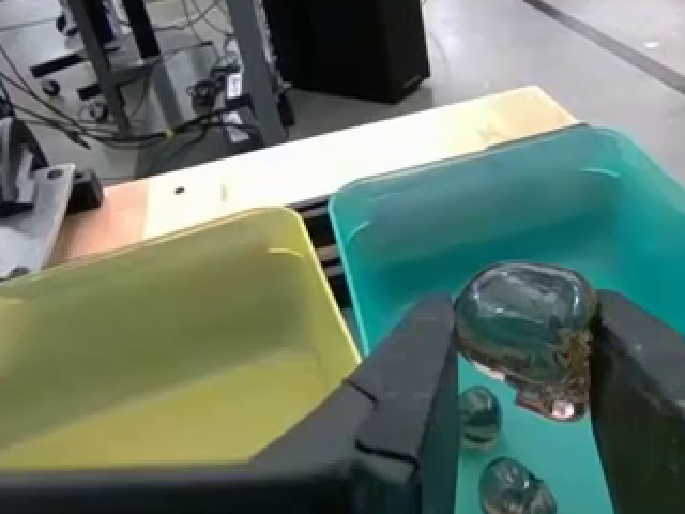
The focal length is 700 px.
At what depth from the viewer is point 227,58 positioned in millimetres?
2686

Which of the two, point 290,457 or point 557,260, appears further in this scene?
point 557,260

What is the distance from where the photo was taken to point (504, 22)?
3102 mm

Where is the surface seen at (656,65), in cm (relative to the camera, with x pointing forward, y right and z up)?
(243.4, 117.0, 71.8)

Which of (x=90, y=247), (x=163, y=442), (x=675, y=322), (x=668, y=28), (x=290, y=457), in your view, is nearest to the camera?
(x=290, y=457)

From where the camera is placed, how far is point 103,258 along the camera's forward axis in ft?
0.939

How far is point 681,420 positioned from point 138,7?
9.806 ft

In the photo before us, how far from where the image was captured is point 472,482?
0.230 meters

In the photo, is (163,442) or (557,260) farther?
(557,260)

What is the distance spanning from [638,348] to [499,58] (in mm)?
2857

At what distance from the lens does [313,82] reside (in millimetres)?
2740

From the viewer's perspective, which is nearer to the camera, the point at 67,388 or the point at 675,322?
the point at 675,322

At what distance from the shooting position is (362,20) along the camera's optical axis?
7.954 feet

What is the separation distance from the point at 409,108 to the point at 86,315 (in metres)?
2.312

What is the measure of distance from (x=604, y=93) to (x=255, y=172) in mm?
2174

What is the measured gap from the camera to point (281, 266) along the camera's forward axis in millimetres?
293

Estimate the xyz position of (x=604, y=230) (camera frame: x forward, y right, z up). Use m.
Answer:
(0.300, 0.117, 0.012)

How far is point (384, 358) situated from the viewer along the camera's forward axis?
83 millimetres

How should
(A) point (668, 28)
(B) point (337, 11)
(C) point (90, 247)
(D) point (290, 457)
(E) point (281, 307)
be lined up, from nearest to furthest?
(D) point (290, 457), (E) point (281, 307), (C) point (90, 247), (B) point (337, 11), (A) point (668, 28)

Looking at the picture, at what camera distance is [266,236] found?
29.0 centimetres

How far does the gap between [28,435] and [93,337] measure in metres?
0.047

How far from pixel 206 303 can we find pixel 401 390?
0.773 feet

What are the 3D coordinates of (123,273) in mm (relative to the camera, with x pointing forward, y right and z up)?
(290, -84, -6)
